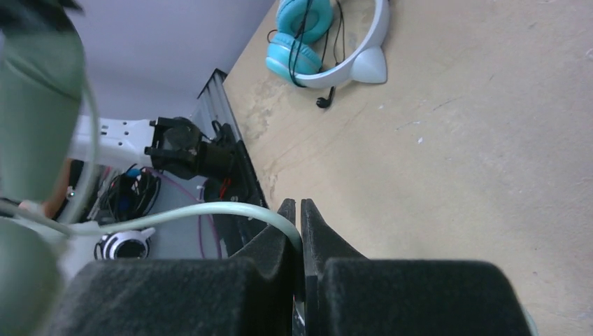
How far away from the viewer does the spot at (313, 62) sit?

42.4 centimeters.

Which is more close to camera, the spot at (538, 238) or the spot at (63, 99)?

The spot at (63, 99).

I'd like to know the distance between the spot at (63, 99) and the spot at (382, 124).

29.9 centimeters.

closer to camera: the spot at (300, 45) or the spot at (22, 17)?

The spot at (22, 17).

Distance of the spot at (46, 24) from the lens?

15.6 centimeters.

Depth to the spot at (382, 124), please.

36.0 centimeters.

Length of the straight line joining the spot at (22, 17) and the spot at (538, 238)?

35.7 centimeters.

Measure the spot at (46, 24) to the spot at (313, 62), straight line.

31.6 centimeters.

